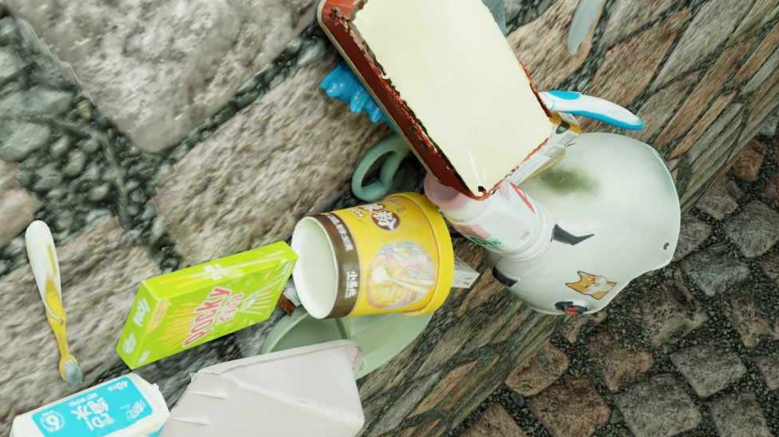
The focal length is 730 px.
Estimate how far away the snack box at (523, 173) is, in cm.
72.7
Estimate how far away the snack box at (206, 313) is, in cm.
63.0
